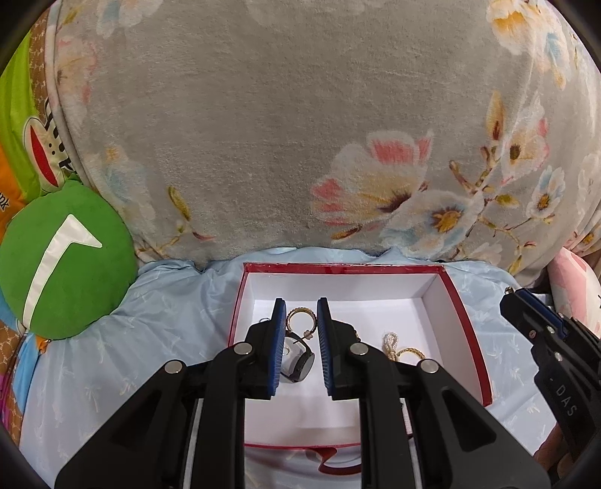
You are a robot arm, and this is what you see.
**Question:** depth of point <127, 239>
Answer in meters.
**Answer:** 0.391

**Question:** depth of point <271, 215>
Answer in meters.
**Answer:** 0.375

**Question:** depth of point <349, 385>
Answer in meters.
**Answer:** 0.064

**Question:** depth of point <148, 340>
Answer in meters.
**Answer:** 0.300

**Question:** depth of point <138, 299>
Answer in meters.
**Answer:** 0.356

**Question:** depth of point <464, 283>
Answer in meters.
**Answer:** 0.403

